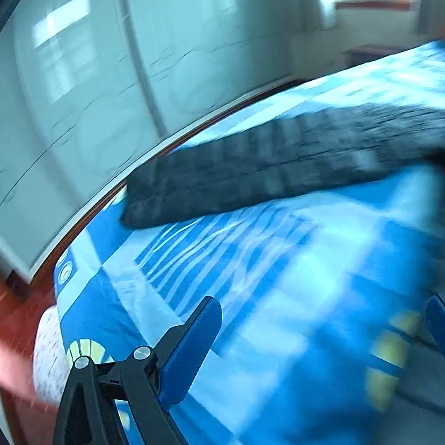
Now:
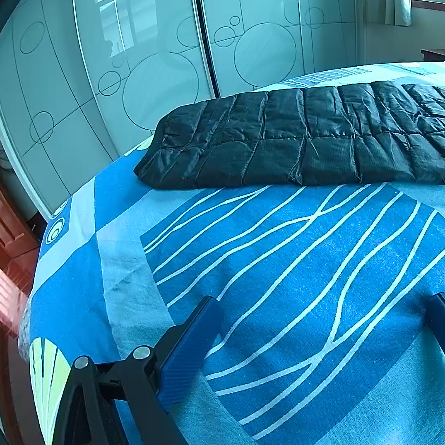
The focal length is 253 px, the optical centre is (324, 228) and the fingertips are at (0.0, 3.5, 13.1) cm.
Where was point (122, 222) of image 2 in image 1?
[119, 254]
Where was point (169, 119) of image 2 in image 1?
[133, 178]
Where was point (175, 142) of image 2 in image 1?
[142, 196]
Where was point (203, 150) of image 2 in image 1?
[162, 199]
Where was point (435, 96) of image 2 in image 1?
[315, 122]
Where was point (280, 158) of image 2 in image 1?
[208, 197]
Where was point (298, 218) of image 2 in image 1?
[222, 232]
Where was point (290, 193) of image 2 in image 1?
[216, 218]
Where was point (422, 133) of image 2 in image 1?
[297, 159]
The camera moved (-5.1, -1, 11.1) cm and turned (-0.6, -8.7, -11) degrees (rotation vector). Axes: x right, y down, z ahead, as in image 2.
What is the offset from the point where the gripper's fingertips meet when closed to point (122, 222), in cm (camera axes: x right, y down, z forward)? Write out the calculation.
Match in image 1: (119, 254)
Lens distortion: too large to triangulate
Depth ≈ 15.0 cm
Right of the camera ≈ -15.7 cm
Down from the camera ≈ -0.4 cm
Offset = (right, down, depth) - fingertips = (-15.7, -0.4, 15.0) - (0.0, 3.5, 13.1) = (-15.7, -3.9, 1.9) cm
Between the fingers? no
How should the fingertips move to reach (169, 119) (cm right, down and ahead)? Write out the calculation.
Match in image 1: (133, 178)
Lens distortion: too large to triangulate
Depth ≈ 21.8 cm
Right of the camera ≈ -16.9 cm
Down from the camera ≈ -11.8 cm
Offset = (right, down, depth) - fingertips = (-16.9, -11.8, 21.8) - (0.0, 3.5, 13.1) = (-16.9, -15.3, 8.7) cm
Between the fingers? no
